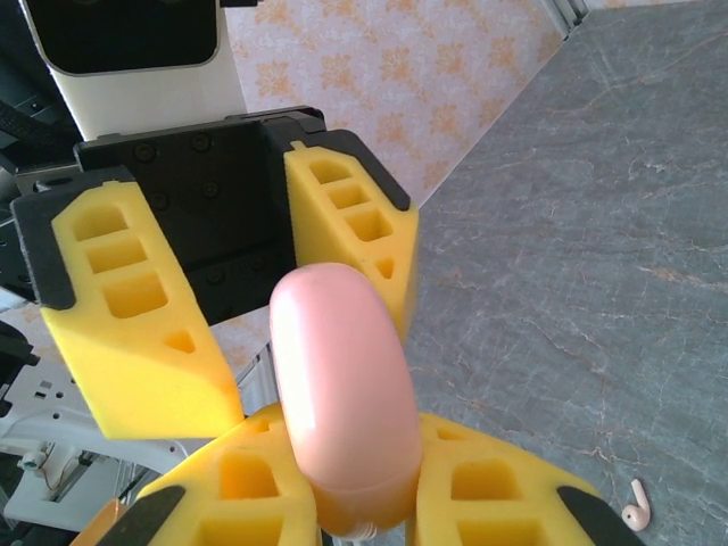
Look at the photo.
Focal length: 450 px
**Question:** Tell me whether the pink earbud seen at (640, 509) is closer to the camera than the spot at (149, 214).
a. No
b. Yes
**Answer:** a

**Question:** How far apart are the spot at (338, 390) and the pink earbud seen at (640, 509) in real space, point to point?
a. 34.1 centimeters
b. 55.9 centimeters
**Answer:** a

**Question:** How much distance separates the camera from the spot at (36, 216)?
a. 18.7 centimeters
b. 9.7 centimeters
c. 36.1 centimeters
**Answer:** b

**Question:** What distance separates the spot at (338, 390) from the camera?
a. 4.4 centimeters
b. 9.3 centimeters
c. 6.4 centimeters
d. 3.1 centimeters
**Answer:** c

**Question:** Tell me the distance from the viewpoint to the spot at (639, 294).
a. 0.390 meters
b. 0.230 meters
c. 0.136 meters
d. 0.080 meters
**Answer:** a

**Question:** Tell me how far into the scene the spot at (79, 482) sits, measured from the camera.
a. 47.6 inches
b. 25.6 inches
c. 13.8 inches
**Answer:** a

